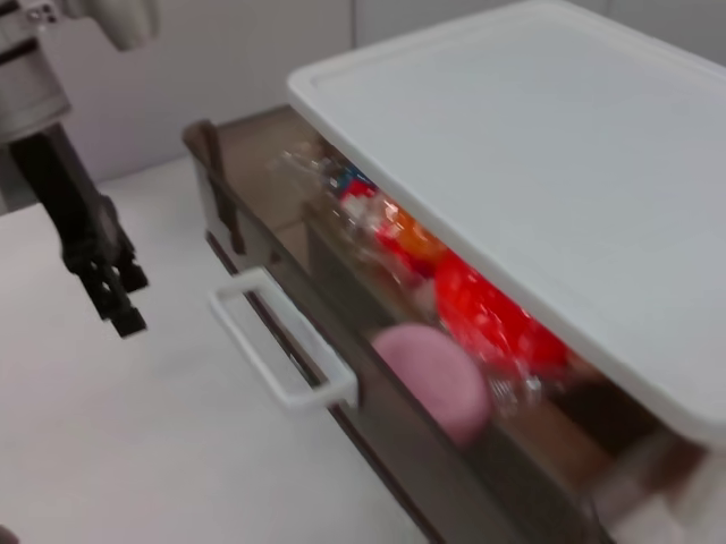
In terms of distance from the camera, does the spot at pixel [560, 442] exceed the spot at pixel [91, 152]? Write 1 for yes and 0 for no.
Answer:
0
is there a pink peach here
Write 1 for yes and 0 for no.
Answer:
1
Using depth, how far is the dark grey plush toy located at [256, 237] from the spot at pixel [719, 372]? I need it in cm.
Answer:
not visible
